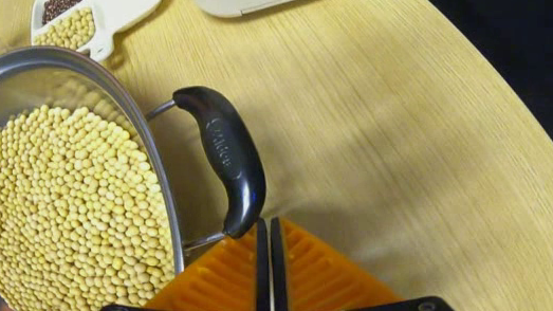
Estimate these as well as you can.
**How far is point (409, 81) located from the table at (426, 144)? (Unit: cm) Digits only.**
4.8

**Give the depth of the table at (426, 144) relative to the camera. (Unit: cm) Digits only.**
19.4

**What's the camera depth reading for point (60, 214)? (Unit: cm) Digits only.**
20.6

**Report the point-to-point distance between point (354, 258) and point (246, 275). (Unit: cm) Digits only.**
9.4

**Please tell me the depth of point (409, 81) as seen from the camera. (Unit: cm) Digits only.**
20.6

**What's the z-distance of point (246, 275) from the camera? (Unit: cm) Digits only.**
10.9

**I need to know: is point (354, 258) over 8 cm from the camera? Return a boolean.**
true

